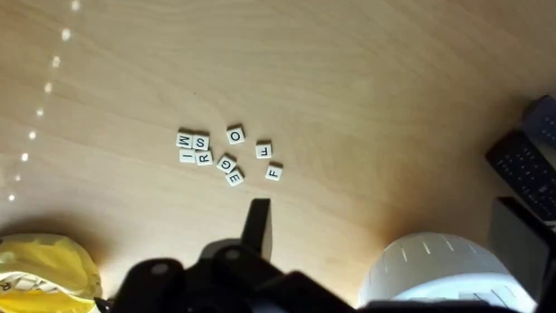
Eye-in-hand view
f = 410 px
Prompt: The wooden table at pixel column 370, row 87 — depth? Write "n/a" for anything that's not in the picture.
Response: Roughly 18.7 inches

